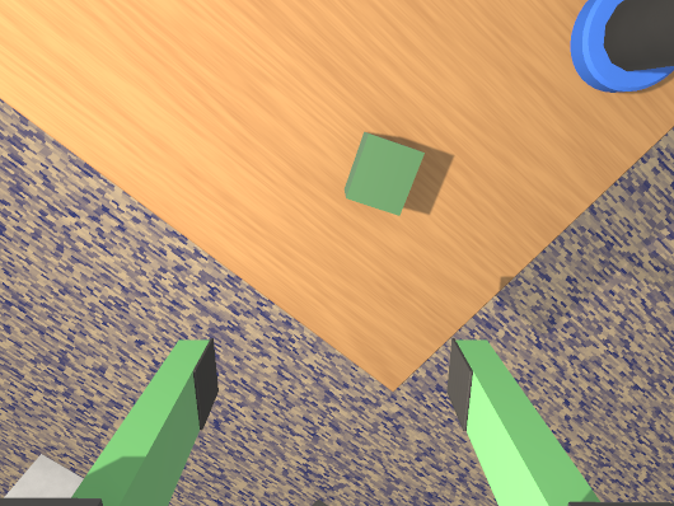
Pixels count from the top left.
Q1. Does the camera see point (160, 246) at a greater distance than point (331, 117)? (yes/no)
A1. Yes

Q2. What's the camera depth reading for the block at pixel (382, 173)?
A2. Around 0.334 m

Q3. Compared with point (115, 417), is point (492, 139) closer to the camera? (yes/no)
A3. Yes

Q4. Looking at this photo, what's the depth of point (336, 380)?
A4. Around 1.498 m

